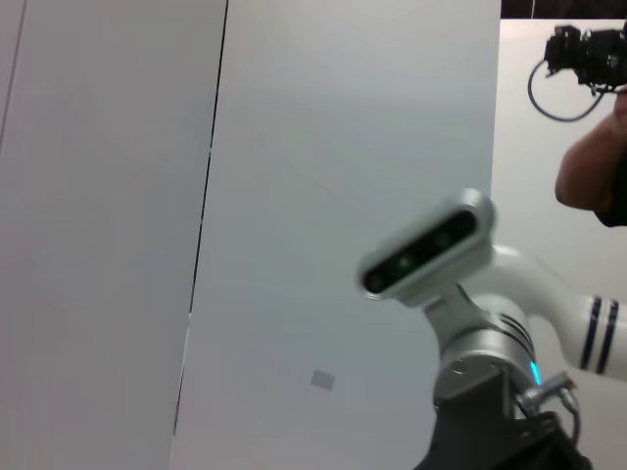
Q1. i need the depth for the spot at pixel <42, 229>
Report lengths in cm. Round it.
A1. 54 cm

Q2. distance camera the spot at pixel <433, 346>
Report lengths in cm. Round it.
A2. 78 cm

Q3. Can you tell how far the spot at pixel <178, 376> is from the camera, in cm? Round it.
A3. 83 cm

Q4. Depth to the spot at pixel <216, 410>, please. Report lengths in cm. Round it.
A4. 82 cm

